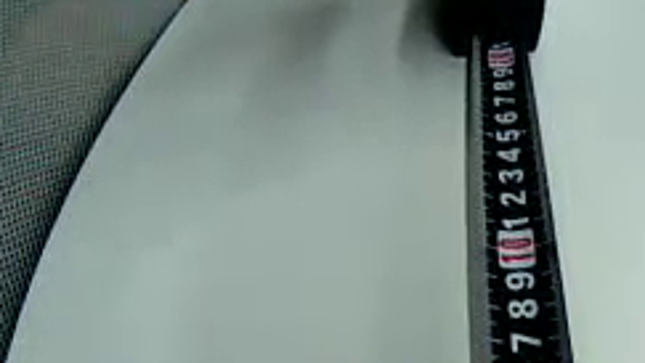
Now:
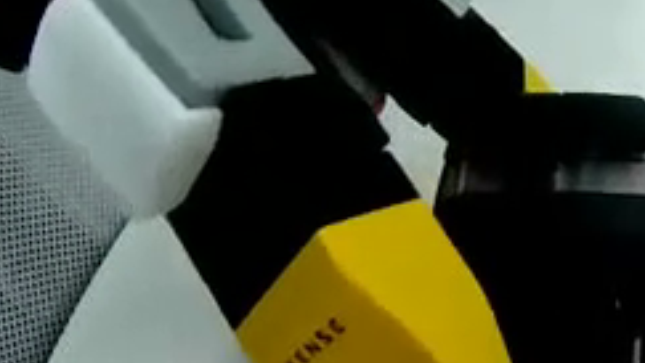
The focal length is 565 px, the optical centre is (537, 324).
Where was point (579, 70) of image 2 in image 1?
out of view
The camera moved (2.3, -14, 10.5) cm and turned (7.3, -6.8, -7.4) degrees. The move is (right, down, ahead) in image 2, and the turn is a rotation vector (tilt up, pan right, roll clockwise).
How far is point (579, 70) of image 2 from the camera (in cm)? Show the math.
In image 1: out of view, so can't triangulate
Depth ~ 26.3 cm
